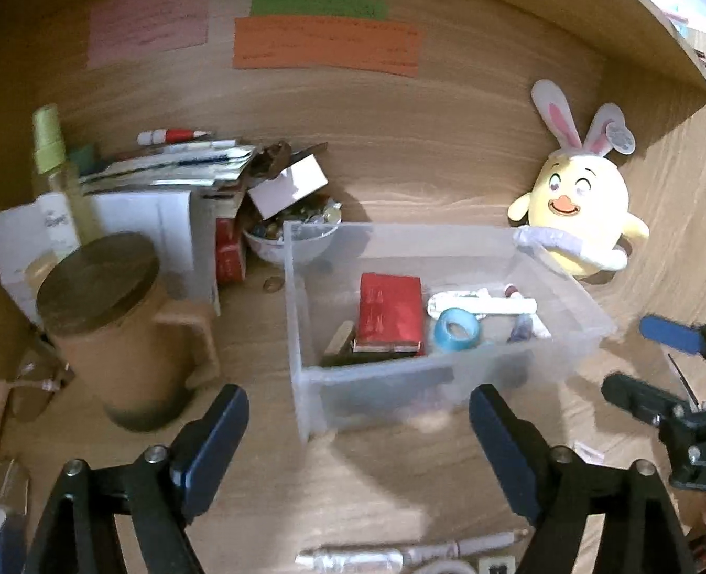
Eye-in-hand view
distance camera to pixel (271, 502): 16.1cm
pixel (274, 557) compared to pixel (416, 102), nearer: Pixel (274, 557)
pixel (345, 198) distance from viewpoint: 39.3cm
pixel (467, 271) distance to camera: 34.0cm
